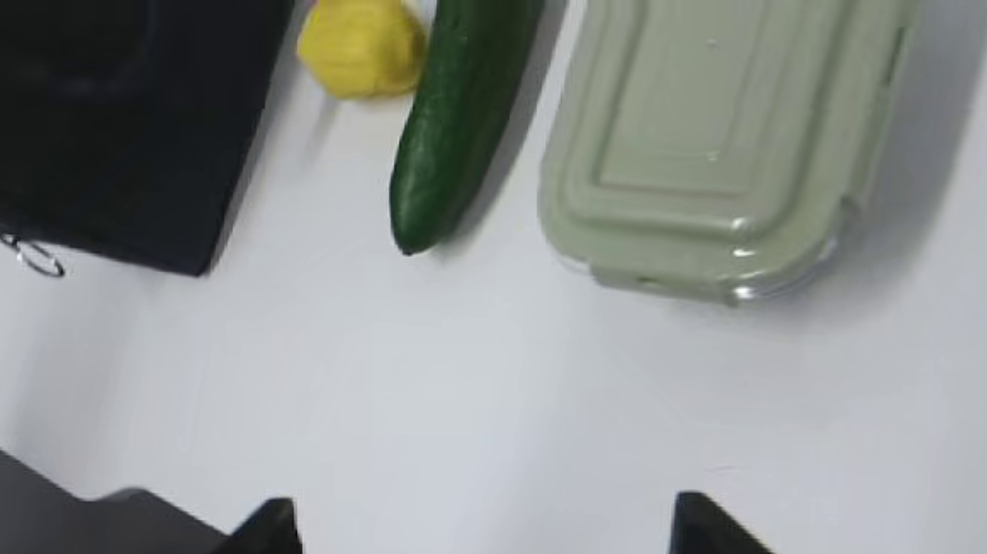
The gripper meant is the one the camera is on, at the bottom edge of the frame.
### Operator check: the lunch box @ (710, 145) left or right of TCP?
Right, that's it.

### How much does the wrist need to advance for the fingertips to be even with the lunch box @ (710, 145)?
Roughly 16 cm.

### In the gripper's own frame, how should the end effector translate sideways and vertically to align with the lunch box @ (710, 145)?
Move 8 cm right and 3 cm up.

